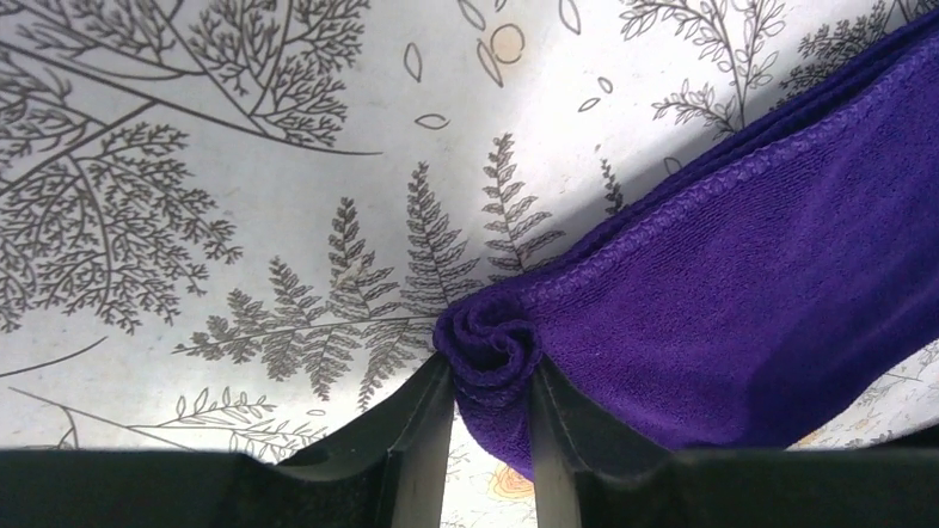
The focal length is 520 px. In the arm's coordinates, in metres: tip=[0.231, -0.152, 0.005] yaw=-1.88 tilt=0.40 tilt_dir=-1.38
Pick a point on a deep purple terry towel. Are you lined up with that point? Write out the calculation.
Deep purple terry towel: at (722, 315)
Going straight down, the gripper lands at: (489, 359)
Error right in the image: about 0.079 m
Error up in the image: about -0.003 m
Image right, in the arm's axes = (cos(yaw), sin(yaw)) = (cos(-1.88), sin(-1.88)) = (-0.304, -0.953)
Image up, in the arm's axes = (-sin(yaw), cos(yaw)) = (0.953, -0.304)
Move = error right * image right + error up * image up = 0.079 * (-0.304, -0.953) + (-0.003) * (0.953, -0.304) = (-0.027, -0.074) m
New position = tip + move = (0.231, -0.152) + (-0.027, -0.074) = (0.204, -0.226) m
Length of the move = sqrt((-0.027)^2 + (-0.074)^2) = 0.079 m
Lined up (within 0.02 m)? 0.079 >= 0.02, so no
